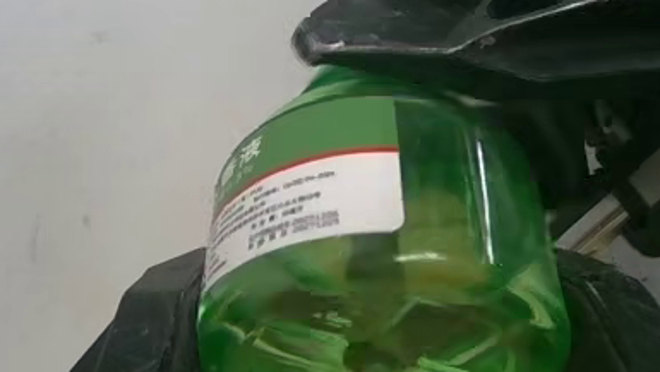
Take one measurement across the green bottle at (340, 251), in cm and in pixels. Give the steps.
Physical size ≈ 3.8 cm
Opposite edges: (211, 234), (558, 282)
Size in the image = sqrt((558 - 211)^2 + (282 - 234)^2) = 350 px
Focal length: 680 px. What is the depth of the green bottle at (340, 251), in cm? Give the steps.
Distance = focal length * physical size / size in the image = 680 * 3.8 / 350 = 7.4 cm
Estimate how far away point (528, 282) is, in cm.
6.8
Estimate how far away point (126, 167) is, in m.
0.299
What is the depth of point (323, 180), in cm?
6.9
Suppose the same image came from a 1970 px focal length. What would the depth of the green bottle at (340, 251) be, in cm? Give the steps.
Distance = focal length * physical size / size in the image = 1970 * 3.8 / 350 = 21.4 cm
